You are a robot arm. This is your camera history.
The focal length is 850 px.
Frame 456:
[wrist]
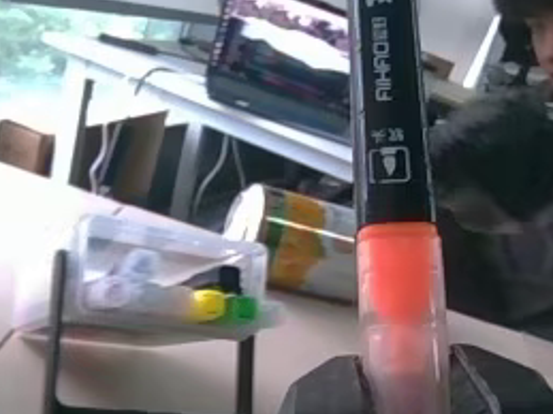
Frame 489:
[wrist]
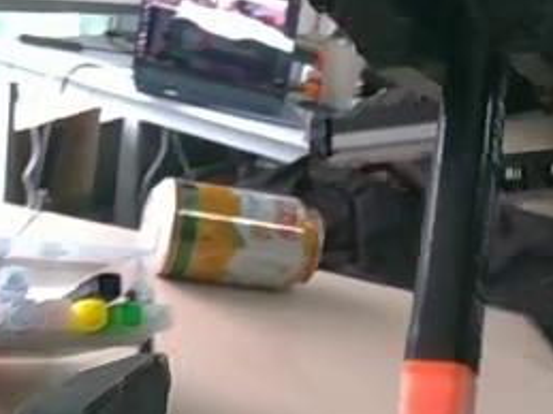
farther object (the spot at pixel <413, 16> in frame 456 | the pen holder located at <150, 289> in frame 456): The pen holder located at <150, 289> in frame 456.
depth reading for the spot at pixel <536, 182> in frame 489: 17.3 cm.
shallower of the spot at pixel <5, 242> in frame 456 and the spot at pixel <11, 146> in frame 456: The spot at pixel <5, 242> in frame 456.
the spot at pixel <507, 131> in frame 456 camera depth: 20.2 cm.
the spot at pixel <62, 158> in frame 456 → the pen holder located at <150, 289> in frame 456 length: 108.1 cm.
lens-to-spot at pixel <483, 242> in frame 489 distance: 13.5 cm.
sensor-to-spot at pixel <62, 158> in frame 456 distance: 134.0 cm.
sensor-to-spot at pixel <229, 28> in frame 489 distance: 138.2 cm.
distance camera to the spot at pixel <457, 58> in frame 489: 13.9 cm.
